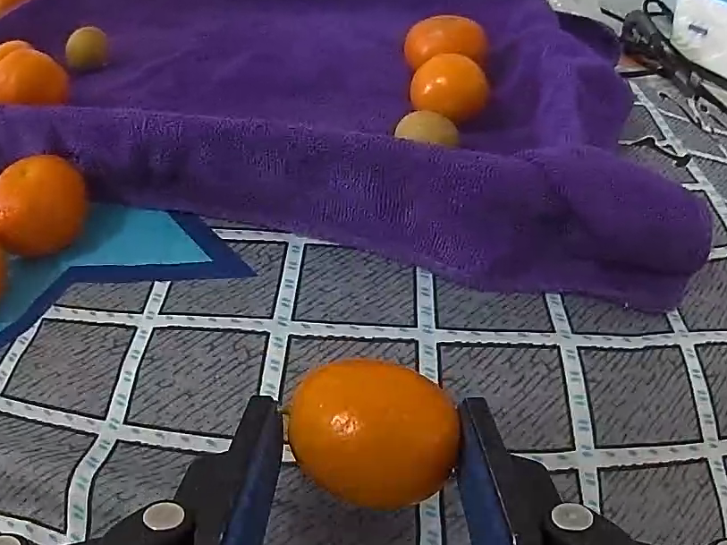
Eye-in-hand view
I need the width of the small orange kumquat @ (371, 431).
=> I'd estimate 33 mm.
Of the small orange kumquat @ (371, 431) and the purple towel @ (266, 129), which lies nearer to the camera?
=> It's the small orange kumquat.
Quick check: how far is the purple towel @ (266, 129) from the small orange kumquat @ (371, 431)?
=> Around 109 mm, point to point.
